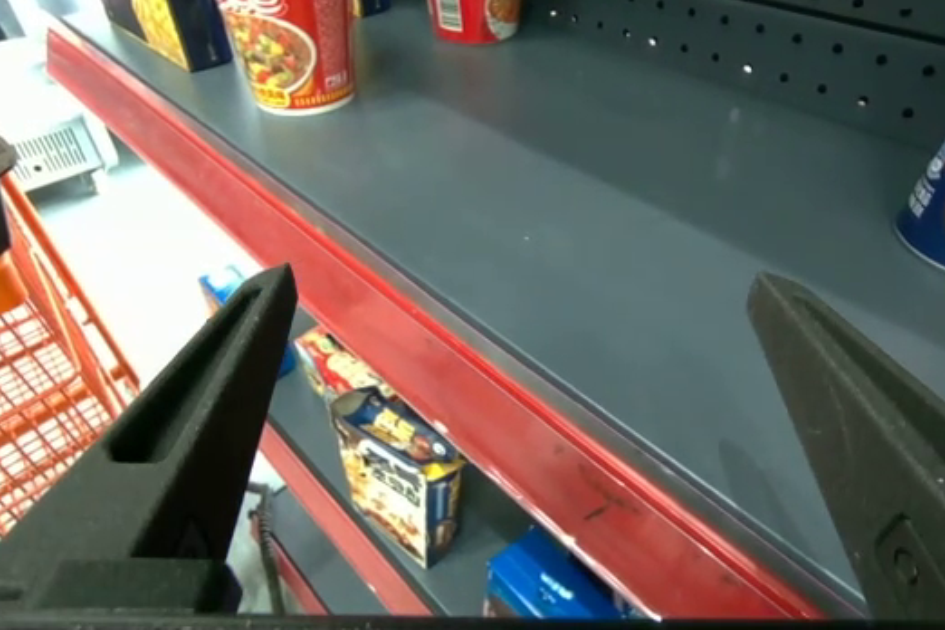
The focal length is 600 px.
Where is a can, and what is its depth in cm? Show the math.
Pixel: (288, 17)
Opposite edges: (236, 47), (350, 43)
Size in pixels = sqrt((350 - 236)^2 + (47 - 43)^2) = 114 px
Real size ≈ 6.8 cm
Distance from the camera = focal length * real size / size in pixels = 600 * 6.8 / 114 = 35.8 cm
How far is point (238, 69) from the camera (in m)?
0.447
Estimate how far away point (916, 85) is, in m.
0.359
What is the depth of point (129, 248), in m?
1.607
